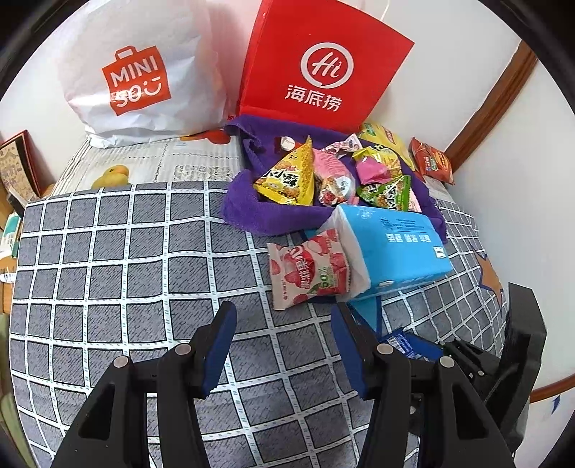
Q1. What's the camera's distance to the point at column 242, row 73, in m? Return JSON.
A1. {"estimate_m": 0.307}

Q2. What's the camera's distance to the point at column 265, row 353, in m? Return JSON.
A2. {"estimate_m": 0.166}

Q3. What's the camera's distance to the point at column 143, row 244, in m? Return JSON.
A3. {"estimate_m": 0.180}

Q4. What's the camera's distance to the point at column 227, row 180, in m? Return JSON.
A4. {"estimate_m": 0.261}

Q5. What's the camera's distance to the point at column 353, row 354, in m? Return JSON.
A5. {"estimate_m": 0.080}

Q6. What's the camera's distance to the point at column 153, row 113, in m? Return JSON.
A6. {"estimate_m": 0.222}

